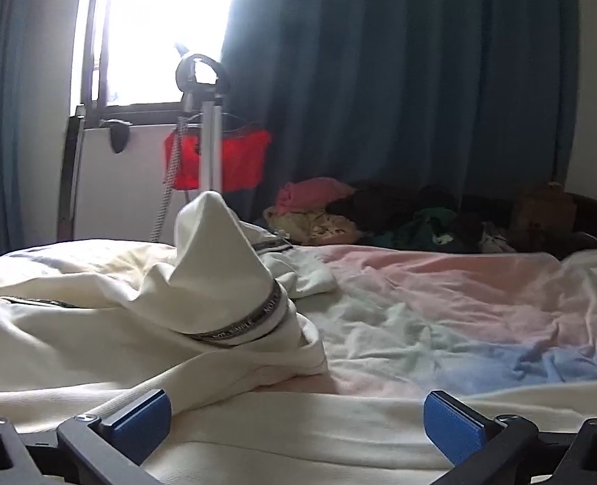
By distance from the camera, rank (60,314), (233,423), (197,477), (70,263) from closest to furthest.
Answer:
1. (197,477)
2. (233,423)
3. (60,314)
4. (70,263)

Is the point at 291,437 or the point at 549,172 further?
the point at 549,172

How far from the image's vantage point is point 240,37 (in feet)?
5.314

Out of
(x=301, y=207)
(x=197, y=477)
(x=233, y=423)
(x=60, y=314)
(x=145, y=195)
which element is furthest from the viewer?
(x=145, y=195)

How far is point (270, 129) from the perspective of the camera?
5.618 feet

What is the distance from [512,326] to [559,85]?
6.335 ft

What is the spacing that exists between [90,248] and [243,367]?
1.347 feet

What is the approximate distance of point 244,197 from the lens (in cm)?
160.3

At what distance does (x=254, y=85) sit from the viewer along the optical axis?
1669mm

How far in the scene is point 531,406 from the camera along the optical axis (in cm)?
32.6

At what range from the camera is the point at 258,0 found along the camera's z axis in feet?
5.202

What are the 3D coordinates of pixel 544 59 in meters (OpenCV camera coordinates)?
(1.284, -1.020, 1.732)

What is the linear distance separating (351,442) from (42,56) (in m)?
2.167

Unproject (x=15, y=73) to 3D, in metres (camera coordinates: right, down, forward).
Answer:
(-1.344, -0.867, 1.505)

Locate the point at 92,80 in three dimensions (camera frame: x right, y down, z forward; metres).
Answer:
(-0.992, -0.822, 1.709)

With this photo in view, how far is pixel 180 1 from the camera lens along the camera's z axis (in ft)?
5.512

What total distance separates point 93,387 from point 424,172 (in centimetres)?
173.6

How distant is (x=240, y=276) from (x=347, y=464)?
0.638 ft

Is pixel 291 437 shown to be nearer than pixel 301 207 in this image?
Yes

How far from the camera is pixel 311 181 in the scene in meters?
1.608

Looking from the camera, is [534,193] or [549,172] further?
[549,172]

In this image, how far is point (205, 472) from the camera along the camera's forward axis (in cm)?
24.3

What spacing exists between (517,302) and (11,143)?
2.048 m
